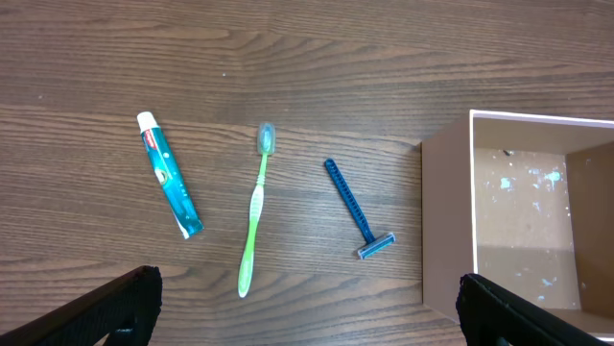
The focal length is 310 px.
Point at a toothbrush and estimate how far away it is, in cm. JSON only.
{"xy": [267, 129], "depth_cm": 33.8}
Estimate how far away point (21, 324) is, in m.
0.31
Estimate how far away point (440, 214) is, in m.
0.31
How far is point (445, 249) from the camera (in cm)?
29.5
